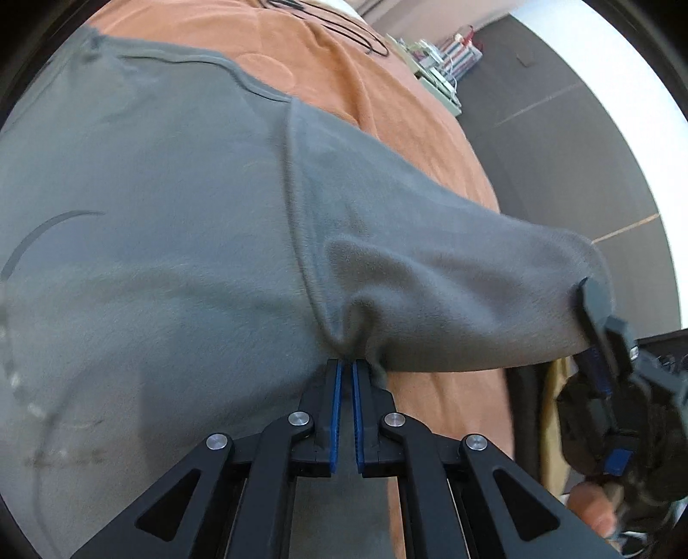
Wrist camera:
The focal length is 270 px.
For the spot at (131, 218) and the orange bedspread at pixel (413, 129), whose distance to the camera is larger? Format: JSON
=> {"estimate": "orange bedspread at pixel (413, 129)"}
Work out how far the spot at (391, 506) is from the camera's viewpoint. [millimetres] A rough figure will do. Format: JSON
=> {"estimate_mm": 118}
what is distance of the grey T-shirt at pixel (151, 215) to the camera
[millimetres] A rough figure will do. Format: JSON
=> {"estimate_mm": 85}
